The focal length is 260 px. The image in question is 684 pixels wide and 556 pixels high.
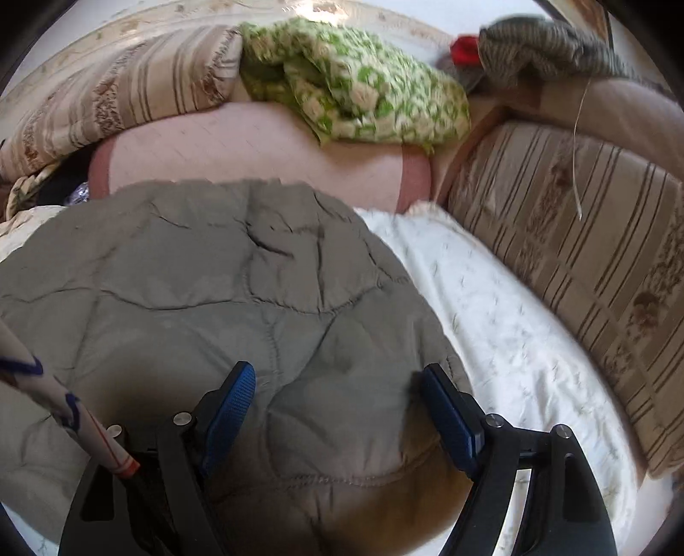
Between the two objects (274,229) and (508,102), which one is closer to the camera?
(274,229)

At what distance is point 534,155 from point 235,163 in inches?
23.27

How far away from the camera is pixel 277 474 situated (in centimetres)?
7.9

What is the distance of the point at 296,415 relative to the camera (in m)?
0.10

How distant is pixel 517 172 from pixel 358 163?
0.34 meters

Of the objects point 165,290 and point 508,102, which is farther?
point 508,102

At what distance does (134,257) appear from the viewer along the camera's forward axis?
123 mm

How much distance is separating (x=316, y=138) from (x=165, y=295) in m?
0.45

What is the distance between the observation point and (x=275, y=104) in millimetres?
449

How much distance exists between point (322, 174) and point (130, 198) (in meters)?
0.37

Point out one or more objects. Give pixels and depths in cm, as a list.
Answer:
- pink blanket [256,149]: 42.1 cm
- green patterned cloth [354,86]: 32.9 cm

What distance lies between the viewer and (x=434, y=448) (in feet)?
0.31

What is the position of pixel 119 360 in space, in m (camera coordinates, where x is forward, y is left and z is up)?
(0.080, 0.092, -0.028)

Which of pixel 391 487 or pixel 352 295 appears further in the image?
pixel 352 295

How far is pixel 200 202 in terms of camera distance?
7.53 inches

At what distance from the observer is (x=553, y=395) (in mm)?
199

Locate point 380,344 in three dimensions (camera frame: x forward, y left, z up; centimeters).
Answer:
(13.2, -2.1, -2.6)

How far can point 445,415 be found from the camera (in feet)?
0.28
